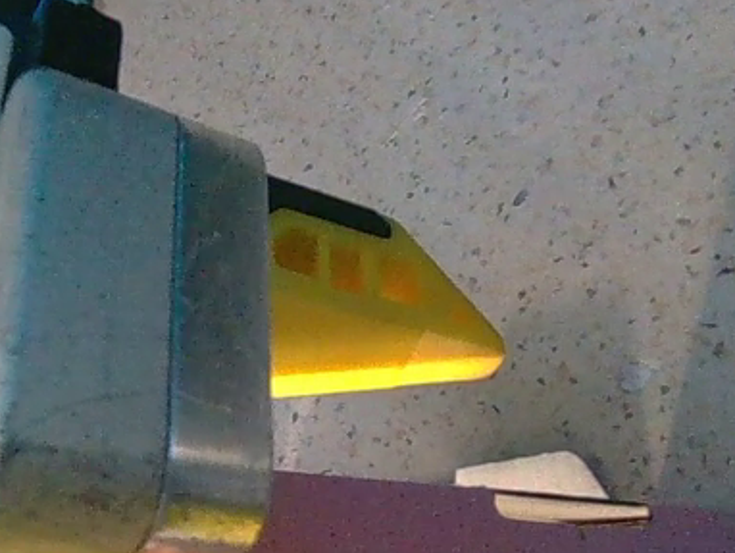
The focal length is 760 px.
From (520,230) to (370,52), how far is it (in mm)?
105

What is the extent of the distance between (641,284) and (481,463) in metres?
0.064

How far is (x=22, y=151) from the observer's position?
5.9cm

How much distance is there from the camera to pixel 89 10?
8.0cm

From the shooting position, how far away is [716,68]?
0.206 metres

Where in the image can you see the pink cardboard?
(422,542)

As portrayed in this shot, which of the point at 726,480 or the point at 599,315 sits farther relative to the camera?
the point at 599,315

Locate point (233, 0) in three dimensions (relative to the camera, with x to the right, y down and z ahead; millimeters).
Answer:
(-64, -131, 366)

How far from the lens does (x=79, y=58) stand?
76 mm

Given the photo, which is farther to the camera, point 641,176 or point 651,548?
point 641,176

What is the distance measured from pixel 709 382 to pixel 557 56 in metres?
0.107

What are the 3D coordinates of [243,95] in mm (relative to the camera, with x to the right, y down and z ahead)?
(-56, -80, 339)

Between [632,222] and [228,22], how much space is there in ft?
0.764

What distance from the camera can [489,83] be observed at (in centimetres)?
25.2

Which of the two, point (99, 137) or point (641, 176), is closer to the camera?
point (99, 137)

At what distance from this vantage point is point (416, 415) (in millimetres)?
232

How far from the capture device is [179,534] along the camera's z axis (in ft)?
0.181

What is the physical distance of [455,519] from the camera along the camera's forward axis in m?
0.105
